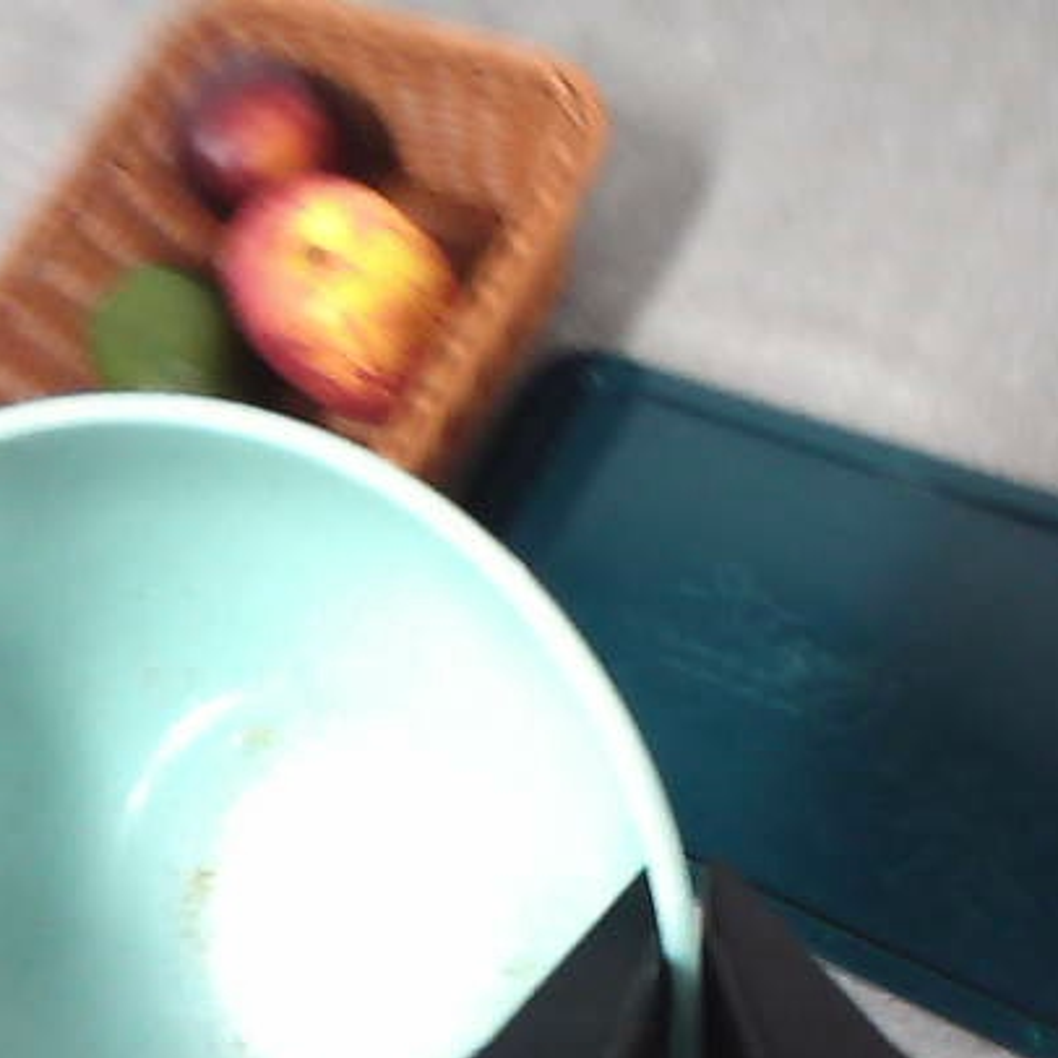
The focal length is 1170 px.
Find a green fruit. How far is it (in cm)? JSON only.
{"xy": [165, 337], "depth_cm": 39.8}
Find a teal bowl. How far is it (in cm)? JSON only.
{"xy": [217, 741], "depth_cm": 16.6}
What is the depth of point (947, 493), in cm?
38.1
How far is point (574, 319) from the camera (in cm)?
44.0
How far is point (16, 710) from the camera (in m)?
0.152
